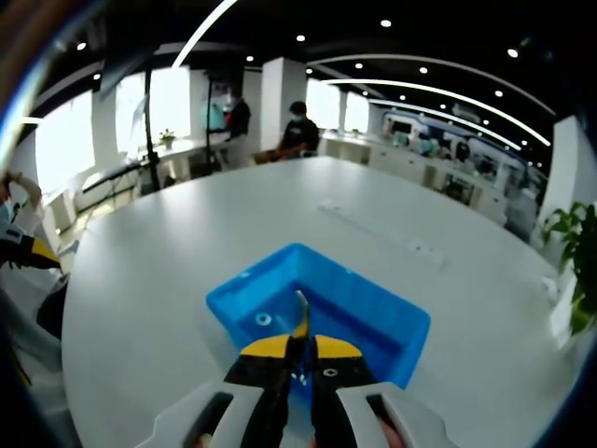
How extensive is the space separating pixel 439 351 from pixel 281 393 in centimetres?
20.8

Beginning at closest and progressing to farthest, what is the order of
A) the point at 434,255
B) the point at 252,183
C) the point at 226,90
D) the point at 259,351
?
the point at 259,351, the point at 434,255, the point at 252,183, the point at 226,90

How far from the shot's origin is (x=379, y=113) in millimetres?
4597

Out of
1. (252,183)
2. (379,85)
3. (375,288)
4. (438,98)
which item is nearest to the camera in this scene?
(375,288)

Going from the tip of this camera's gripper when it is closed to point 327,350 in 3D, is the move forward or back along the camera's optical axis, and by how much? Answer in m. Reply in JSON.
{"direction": "back", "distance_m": 0.043}

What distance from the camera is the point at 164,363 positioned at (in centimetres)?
13.2

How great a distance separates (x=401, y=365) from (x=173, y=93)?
459.0 cm

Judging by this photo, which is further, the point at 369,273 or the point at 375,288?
the point at 369,273

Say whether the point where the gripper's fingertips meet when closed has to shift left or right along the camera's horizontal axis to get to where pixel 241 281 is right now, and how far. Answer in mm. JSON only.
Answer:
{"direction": "left", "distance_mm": 61}

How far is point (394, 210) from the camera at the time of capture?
0.472 m

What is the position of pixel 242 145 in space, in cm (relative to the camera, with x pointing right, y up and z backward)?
(-70.9, 112.7, -212.5)

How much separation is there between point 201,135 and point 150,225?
162.98 inches

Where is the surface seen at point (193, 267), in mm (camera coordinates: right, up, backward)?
(-155, -42, -255)

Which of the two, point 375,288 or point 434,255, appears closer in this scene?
point 375,288

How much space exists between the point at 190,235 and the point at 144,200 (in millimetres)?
349

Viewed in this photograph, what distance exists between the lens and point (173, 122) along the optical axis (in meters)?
2.840

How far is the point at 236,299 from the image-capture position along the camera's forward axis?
18.0 cm

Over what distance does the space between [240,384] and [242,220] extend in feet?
1.138

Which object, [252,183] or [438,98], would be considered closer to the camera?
[252,183]

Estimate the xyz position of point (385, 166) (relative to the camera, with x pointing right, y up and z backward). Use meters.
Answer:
(1.060, 0.898, -2.195)

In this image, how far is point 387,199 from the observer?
1.764 ft

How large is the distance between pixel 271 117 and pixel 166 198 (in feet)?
11.409

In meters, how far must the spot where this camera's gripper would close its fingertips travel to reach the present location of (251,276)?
0.086

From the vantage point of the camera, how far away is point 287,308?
21.0 centimetres

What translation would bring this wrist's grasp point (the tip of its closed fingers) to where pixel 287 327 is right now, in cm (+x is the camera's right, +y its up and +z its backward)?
(-1.7, -2.9, -6.4)

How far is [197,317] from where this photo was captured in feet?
0.615

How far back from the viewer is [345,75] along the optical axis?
3.281 metres
